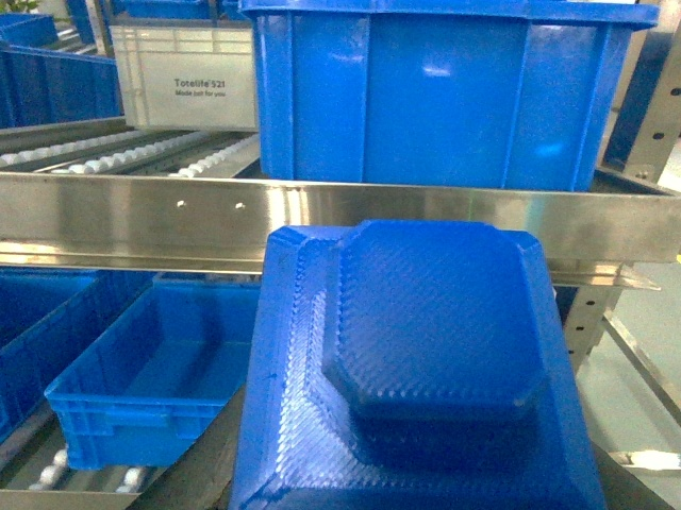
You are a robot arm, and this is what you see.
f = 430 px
Question: What distance is the surface at (x=153, y=286) from the camera at?
a. 22.6 inches
b. 6.8 inches
c. 12.4 inches
d. 41.3 inches
Answer: d.

Question: What distance is the surface at (x=123, y=444) from the camera at?
a. 28.4 inches
b. 14.1 inches
Answer: a.

Question: What distance is the surface at (x=498, y=138) from the camera at?
a. 9.8 inches
b. 15.5 inches
Answer: b.

Question: What distance is the surface at (x=39, y=224) from the camera at?
a. 28.6 inches
b. 16.8 inches
Answer: b.

Question: What distance is the surface at (x=99, y=277) from the camera at?
a. 43.4 inches
b. 145.9 inches
c. 97.4 inches
d. 65.1 inches
Answer: a.

Question: What distance is the surface at (x=659, y=227) from the camera at?
a. 10.0 inches
b. 16.6 inches
Answer: b.

Question: Camera distance of the surface at (x=517, y=129)?
a. 7.0 inches
b. 22.8 inches
c. 10.4 inches
d. 15.4 inches
Answer: d.

Question: If I drew a straight line from the surface at (x=659, y=227) to the surface at (x=99, y=277), how long would it be?
a. 5.8 inches
b. 11.6 inches
c. 46.1 inches
d. 23.1 inches
Answer: c.

